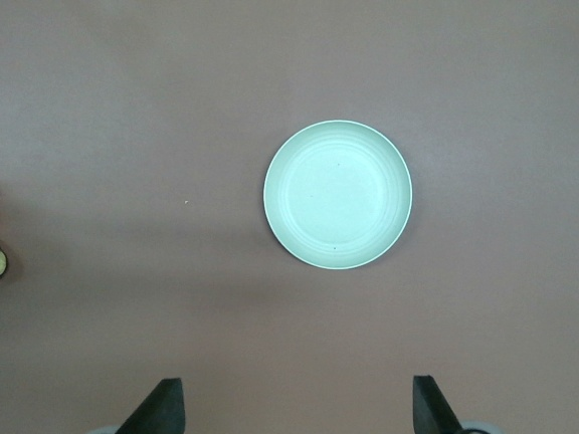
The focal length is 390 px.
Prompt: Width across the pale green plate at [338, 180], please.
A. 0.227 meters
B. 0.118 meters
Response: A

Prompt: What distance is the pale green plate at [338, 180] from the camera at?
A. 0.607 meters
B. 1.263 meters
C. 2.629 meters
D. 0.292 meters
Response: A

